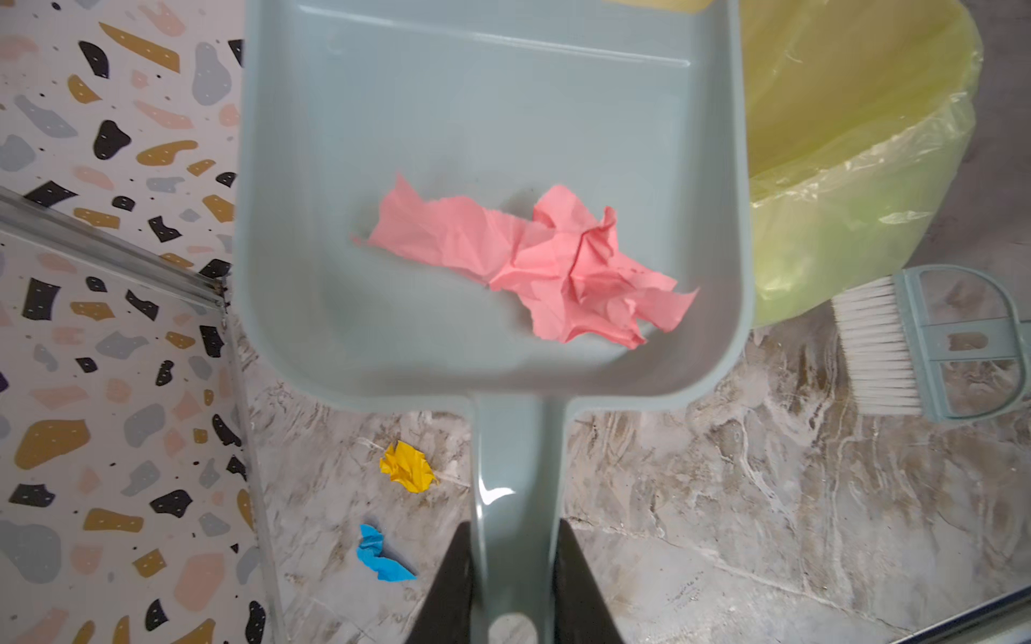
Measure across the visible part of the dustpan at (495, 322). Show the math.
Real size: about 11.7 cm
Edge pixels: (241, 322), (750, 322)
Size in the image = 750 - 241 = 509 px
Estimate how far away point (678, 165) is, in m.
0.115
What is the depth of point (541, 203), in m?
0.108
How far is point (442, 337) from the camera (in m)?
0.106
